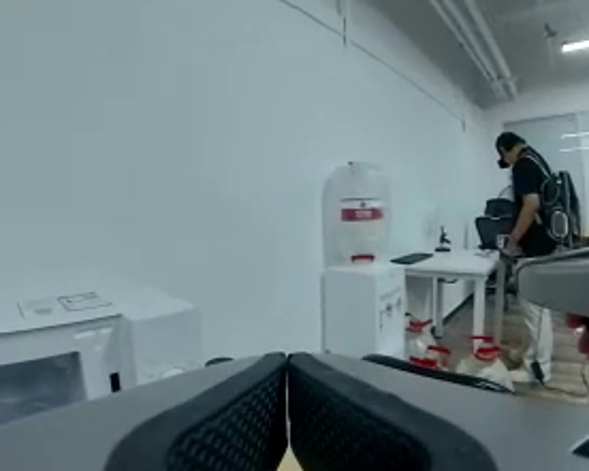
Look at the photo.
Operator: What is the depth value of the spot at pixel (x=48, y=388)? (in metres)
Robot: 0.425
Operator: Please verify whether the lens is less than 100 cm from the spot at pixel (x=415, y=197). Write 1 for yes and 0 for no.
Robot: 0
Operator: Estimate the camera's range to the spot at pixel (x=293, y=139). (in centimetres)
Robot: 137.0
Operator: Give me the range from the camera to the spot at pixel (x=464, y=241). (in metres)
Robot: 3.264
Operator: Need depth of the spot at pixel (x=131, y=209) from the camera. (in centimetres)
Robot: 87.7
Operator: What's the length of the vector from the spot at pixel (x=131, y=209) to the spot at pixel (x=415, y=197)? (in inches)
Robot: 78.7
